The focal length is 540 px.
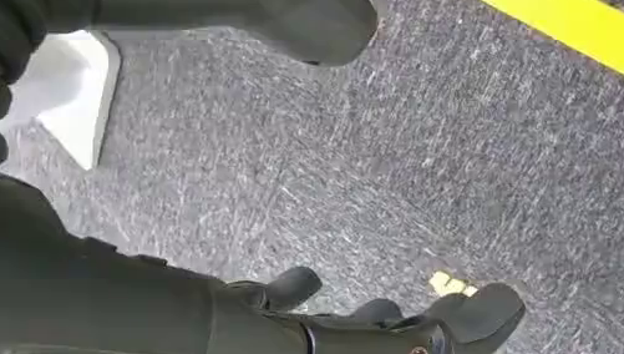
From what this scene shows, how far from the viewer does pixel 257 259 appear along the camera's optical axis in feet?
3.588

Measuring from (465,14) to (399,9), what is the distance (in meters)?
0.105

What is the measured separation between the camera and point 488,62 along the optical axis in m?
0.707

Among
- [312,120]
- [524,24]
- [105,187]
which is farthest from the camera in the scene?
[105,187]

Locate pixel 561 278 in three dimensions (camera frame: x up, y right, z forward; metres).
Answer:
(-0.140, 0.341, 0.706)

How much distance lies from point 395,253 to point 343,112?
24.5 cm

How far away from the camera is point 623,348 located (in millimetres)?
672

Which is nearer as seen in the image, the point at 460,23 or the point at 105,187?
the point at 460,23

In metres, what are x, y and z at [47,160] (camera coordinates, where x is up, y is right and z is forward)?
(0.047, -0.706, 1.547)

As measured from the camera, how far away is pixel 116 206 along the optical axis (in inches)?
54.39

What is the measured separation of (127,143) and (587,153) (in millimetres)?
1002

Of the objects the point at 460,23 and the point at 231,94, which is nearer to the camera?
the point at 460,23

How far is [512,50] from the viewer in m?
0.684

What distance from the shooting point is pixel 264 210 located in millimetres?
1047

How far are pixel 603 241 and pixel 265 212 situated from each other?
1.974ft

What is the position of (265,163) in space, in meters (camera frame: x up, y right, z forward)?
(0.025, -0.082, 1.018)

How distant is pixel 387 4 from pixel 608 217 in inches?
16.92

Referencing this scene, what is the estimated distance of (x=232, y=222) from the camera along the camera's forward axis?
111.7 centimetres

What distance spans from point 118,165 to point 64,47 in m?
0.284

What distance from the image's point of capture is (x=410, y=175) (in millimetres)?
825

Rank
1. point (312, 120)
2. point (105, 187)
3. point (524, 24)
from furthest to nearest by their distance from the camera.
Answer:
1. point (105, 187)
2. point (312, 120)
3. point (524, 24)

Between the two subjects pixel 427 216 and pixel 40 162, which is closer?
pixel 427 216

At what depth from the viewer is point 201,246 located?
120.2 cm
